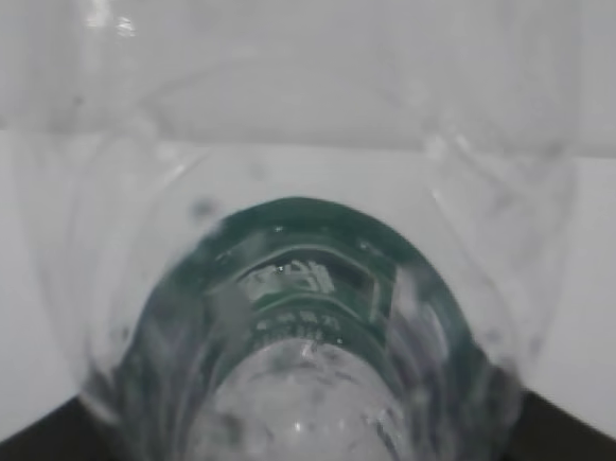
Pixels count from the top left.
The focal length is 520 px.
I'd like to know which is nearer the camera: the point at (x=56, y=370) or the point at (x=593, y=129).
the point at (x=56, y=370)

Which sits further from the lens, the point at (x=559, y=48) or the point at (x=568, y=389)?
the point at (x=559, y=48)

Which is at a greater distance from the camera, the point at (x=422, y=63) or the point at (x=462, y=440)?
the point at (x=422, y=63)

how far away is the point at (x=463, y=75) from the camera in this shot
approx. 39 cm

Give me the direct distance from the point at (x=593, y=129) to the point at (x=462, y=440).
approx. 40 cm

